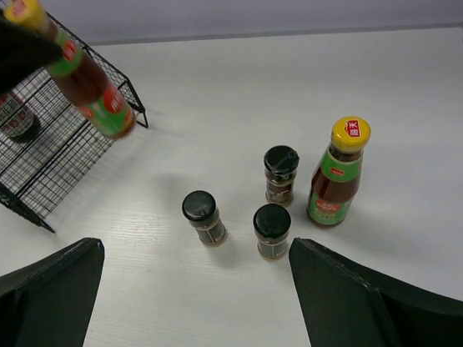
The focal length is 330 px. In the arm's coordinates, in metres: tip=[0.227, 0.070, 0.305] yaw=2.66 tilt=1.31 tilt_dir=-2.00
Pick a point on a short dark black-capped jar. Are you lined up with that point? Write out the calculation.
Short dark black-capped jar: pixel (200, 210)
Going straight down, the gripper lands at: (247, 318)
Offset right in the picture ≈ -0.040 m
Offset up in the picture ≈ 0.110 m
Picture right, in the arm's axes = (cos(yaw), sin(yaw)) = (cos(2.66), sin(2.66)) = (-0.886, 0.463)
Picture up, in the arm's axes = (-sin(yaw), cos(yaw)) = (-0.463, -0.886)
Move = offset right * picture right + offset up * picture up = -0.040 * (-0.886, 0.463) + 0.110 * (-0.463, -0.886) = (-0.015, -0.116) m
Goal = tip + move = (0.227, 0.070) + (-0.015, -0.116) = (0.212, -0.046) m
Length of the move = sqrt((-0.015)^2 + (-0.116)^2) = 0.117 m
Lined up (within 0.02 m)? 0.117 >= 0.02, so no
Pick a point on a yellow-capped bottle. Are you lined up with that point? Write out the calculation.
Yellow-capped bottle: pixel (337, 174)
Going straight down, the gripper lands at: (247, 318)
Offset right in the picture ≈ 0.110 m
Offset up in the picture ≈ 0.124 m
Picture right, in the arm's axes = (cos(yaw), sin(yaw)) = (cos(2.66), sin(2.66)) = (-0.886, 0.463)
Picture up, in the arm's axes = (-sin(yaw), cos(yaw)) = (-0.463, -0.886)
Move = offset right * picture right + offset up * picture up = 0.110 * (-0.886, 0.463) + 0.124 * (-0.463, -0.886) = (-0.155, -0.059) m
Goal = tip + move = (0.227, 0.070) + (-0.155, -0.059) = (0.072, 0.011) m
Length of the move = sqrt((-0.155)^2 + (-0.059)^2) = 0.166 m
Lined up (within 0.02 m)? 0.166 >= 0.02, so no
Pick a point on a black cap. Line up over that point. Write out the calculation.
Black cap: pixel (270, 218)
Going straight down, the gripper lands at: (247, 318)
Offset right in the picture ≈ 0.039 m
Offset up in the picture ≈ 0.094 m
Picture right, in the arm's axes = (cos(yaw), sin(yaw)) = (cos(2.66), sin(2.66)) = (-0.886, 0.463)
Picture up, in the arm's axes = (-sin(yaw), cos(yaw)) = (-0.463, -0.886)
Move = offset right * picture right + offset up * picture up = 0.039 * (-0.886, 0.463) + 0.094 * (-0.463, -0.886) = (-0.078, -0.065) m
Goal = tip + move = (0.227, 0.070) + (-0.078, -0.065) = (0.149, 0.005) m
Length of the move = sqrt((-0.078)^2 + (-0.065)^2) = 0.102 m
Lined up already (within 0.02 m)? 0.102 >= 0.02, so no
